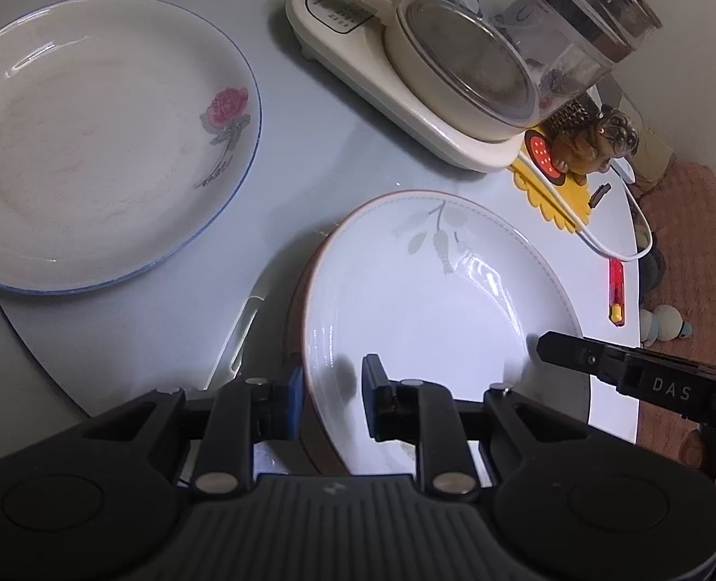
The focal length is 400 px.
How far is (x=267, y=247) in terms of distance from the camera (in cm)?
22.0

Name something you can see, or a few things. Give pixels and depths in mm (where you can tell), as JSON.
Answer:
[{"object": "pale table", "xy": [316, 158], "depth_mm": 251}, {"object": "glass kettle", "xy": [499, 24]}, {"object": "leaf-patterned plate", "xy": [440, 309], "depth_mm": 222}, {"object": "rose-patterned plate", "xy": [84, 142], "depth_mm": 183}]

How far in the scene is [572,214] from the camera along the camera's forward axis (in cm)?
37.1

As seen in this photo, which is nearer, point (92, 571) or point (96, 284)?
point (92, 571)

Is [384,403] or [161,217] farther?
[161,217]

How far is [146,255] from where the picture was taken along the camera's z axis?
16.1 centimetres

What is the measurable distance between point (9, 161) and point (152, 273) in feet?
0.39

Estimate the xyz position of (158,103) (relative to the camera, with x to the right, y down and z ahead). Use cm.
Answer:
(-12.2, -11.4, 20.7)

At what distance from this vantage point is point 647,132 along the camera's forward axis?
1317 mm

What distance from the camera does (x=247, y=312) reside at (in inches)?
8.09

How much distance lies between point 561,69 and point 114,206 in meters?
0.28

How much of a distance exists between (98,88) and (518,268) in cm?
28.9

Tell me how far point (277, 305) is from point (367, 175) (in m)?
0.11

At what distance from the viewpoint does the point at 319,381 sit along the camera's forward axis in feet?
0.51

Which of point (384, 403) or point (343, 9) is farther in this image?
point (343, 9)

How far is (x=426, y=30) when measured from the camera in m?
0.23

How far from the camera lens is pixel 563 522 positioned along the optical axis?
4.9cm

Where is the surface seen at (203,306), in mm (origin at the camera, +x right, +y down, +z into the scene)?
(-78, 9, 195)
